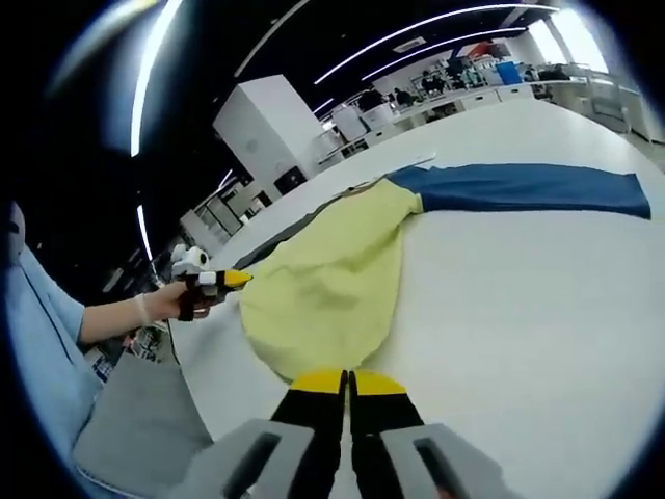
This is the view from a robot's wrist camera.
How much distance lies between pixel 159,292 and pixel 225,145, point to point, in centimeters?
approximately 409.8 centimeters
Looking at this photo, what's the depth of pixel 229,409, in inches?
approximately 7.6 inches
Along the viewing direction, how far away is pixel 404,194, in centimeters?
approximately 29.7 centimeters
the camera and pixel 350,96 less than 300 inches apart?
yes
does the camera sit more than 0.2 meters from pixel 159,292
yes
